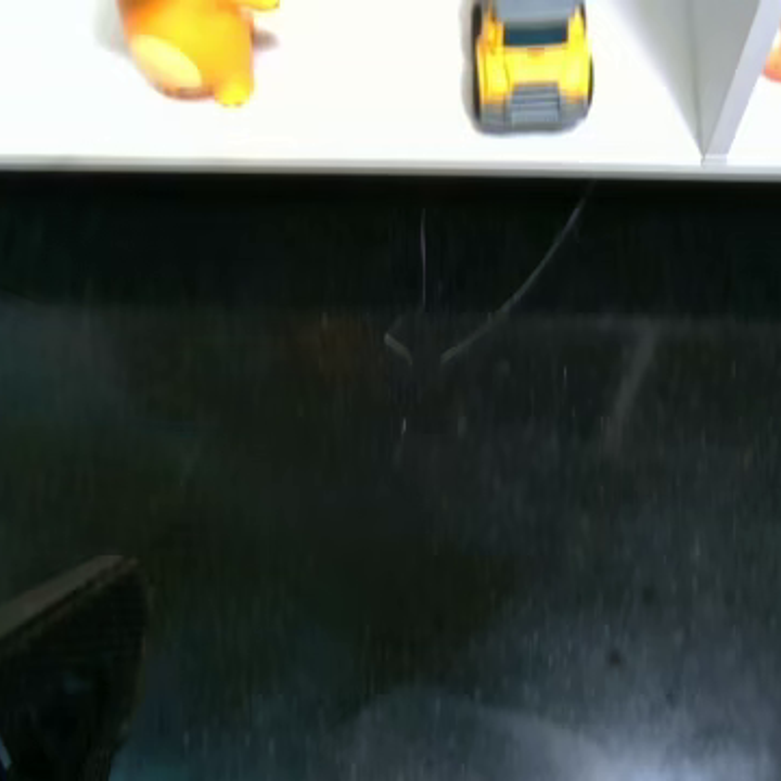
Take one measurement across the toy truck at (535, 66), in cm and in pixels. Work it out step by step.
True size: about 5.8 cm
Edge pixels: (474, 66), (591, 66)
Apparent size = 591 - 474 = 117 px
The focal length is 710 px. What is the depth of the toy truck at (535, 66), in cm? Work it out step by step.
Distance from the camera = focal length * true size / apparent size = 710 * 5.8 / 117 = 35.2 cm
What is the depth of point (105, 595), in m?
0.09
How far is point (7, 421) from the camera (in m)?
0.44
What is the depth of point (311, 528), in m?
0.40
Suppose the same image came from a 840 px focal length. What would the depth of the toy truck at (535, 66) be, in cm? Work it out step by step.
Distance from the camera = focal length * true size / apparent size = 840 * 5.8 / 117 = 41.6 cm
